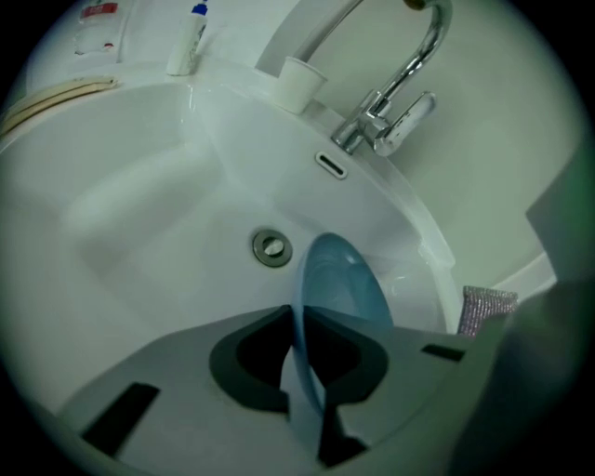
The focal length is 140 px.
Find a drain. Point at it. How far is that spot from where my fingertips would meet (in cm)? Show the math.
Where the fingertips would meet: at (306, 301), depth ≈ 11.0 cm
Drain: at (271, 246), depth ≈ 21.4 cm
Ahead = object depth - fingertip depth = 21.4 - 11.0 = 10.4 cm
Right of the fingertips ≈ -4.6 cm
Down from the fingertips ≈ -3.9 cm
Straight-line distance = √(ahead² + right² + down²) = √(10.4² + (-4.6)² + (-3.9)²) = 12.0 cm
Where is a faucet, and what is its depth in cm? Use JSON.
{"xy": [368, 123], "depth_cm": 15.2}
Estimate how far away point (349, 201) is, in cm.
21.4
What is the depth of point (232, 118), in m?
0.17
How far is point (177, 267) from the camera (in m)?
0.13
